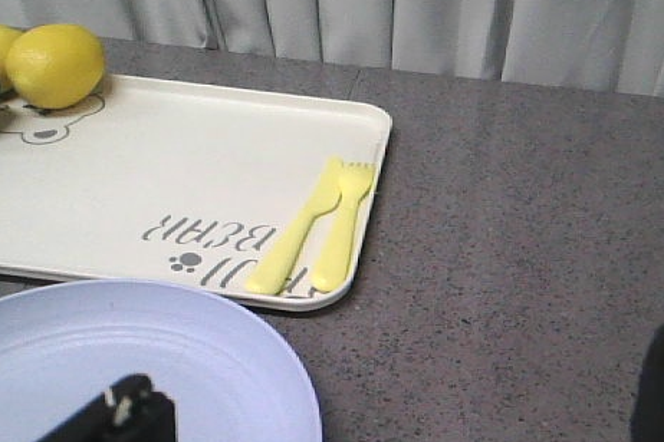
(1) Horizontal direction for moving the tray at (170, 181) to the plate at (23, 358)? (left/right)
Solution: left
(2) Assuming the tray at (170, 181) stays put, should the plate at (23, 358) be carried down or up in the picture to reach it?
Solution: up
